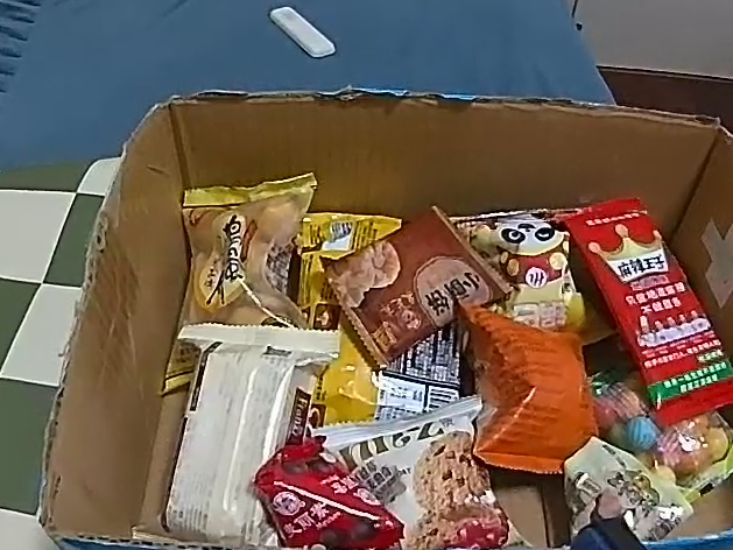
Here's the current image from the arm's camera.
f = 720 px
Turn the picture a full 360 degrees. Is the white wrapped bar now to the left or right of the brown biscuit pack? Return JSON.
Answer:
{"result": "left"}
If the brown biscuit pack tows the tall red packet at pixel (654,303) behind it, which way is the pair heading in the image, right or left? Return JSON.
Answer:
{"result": "left"}
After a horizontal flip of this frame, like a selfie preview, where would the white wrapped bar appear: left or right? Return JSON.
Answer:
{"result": "right"}
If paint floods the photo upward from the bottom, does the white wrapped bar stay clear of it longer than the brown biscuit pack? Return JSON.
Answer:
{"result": "no"}
